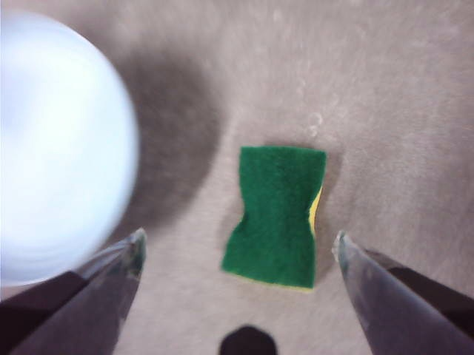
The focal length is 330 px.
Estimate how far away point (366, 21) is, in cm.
30.1
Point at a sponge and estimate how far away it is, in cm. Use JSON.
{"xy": [270, 245], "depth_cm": 23.8}
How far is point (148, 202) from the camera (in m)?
0.305
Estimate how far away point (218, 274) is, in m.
0.272
